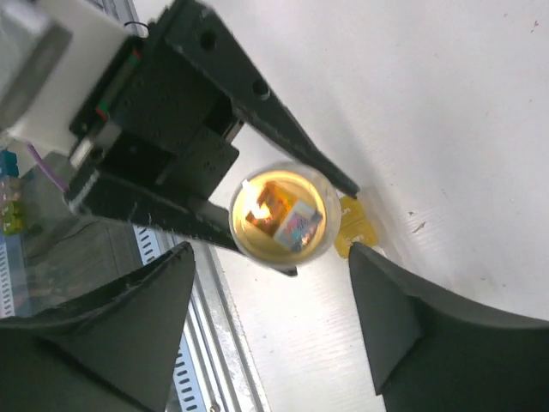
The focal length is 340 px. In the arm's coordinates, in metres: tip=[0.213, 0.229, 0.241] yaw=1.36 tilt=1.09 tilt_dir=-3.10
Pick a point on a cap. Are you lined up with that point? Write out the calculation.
Cap: pixel (285, 215)
Where the gripper would land if it went straight down: (272, 247)
Error right in the image ≈ 0.015 m
Error up in the image ≈ 0.011 m
Image right, in the arm's axes = (cos(yaw), sin(yaw)) = (cos(1.36), sin(1.36)) = (0.209, 0.978)
Image up, in the arm's axes = (-sin(yaw), cos(yaw)) = (-0.978, 0.209)
Move = error right × image right + error up × image up = 0.015 × (0.209, 0.978) + 0.011 × (-0.978, 0.209) = (-0.008, 0.017) m
Target = tip + move = (0.213, 0.229) + (-0.008, 0.017) = (0.205, 0.246) m
Length of the move = √((-0.008)² + 0.017²) = 0.019 m
Lined up (within 0.02 m)? 0.019 < 0.02, so yes
